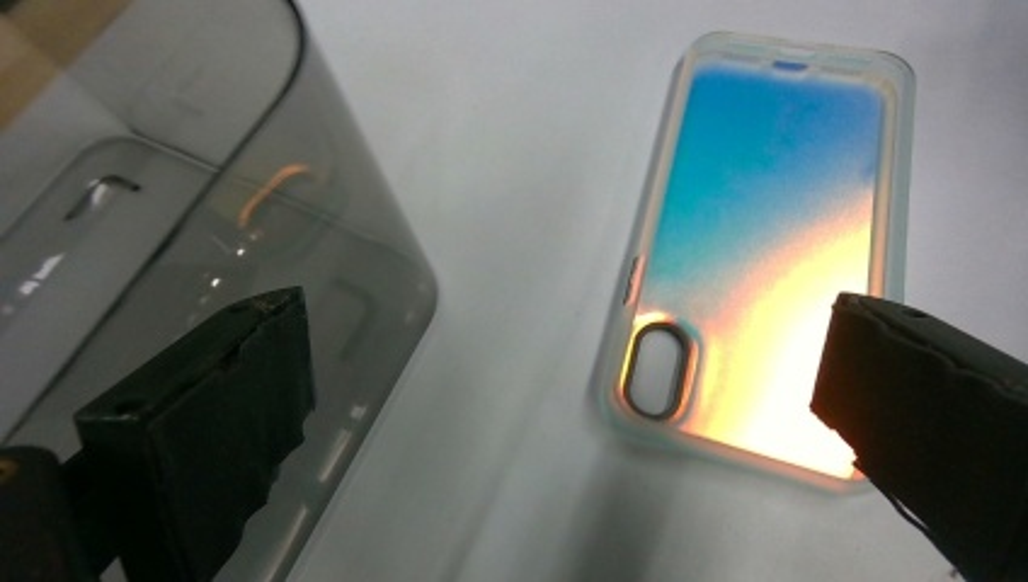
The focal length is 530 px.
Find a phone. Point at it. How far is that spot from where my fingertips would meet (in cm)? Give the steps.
Where the fingertips would meet: pixel (559, 326), depth ≈ 11.4 cm
Phone: pixel (772, 224), depth ≈ 16.6 cm
Forward = object depth - fingertip depth = 16.6 - 11.4 = 5.2 cm
Right of the fingertips ≈ 7.2 cm
Down from the fingertips ≈ -2.9 cm
Total distance = sqrt(forward^2 + right^2 + down^2) = sqrt(5.2^2 + 7.2^2 + (-2.9)^2) = 9.3 cm
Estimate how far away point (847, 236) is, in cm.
16.2
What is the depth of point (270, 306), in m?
0.079
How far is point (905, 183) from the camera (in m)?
0.168
